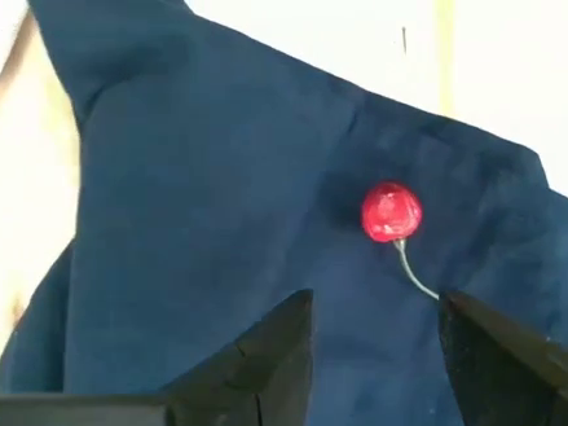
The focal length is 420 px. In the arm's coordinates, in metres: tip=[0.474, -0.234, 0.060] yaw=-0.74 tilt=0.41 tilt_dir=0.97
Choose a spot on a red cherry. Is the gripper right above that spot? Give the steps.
Red cherry: at (392, 211)
Spot straight below the gripper: (378, 286)
Error right in the image ~ 0.005 m
Error up in the image ~ 0.027 m
Image right, in the arm's axes = (cos(yaw), sin(yaw)) = (cos(-0.74), sin(-0.74)) = (0.738, -0.674)
Image up, in the arm's axes = (-sin(yaw), cos(yaw)) = (0.674, 0.738)
Move = error right * image right + error up * image up = 0.005 * (0.738, -0.674) + 0.027 * (0.674, 0.738) = (0.022, 0.017) m
Goal = tip + move = (0.474, -0.234) + (0.022, 0.017) = (0.496, -0.217) m
Distance to move = sqrt(0.022**2 + 0.017**2) = 0.028 m
Lined up (within 0.02 m)? 0.028 >= 0.02, so no
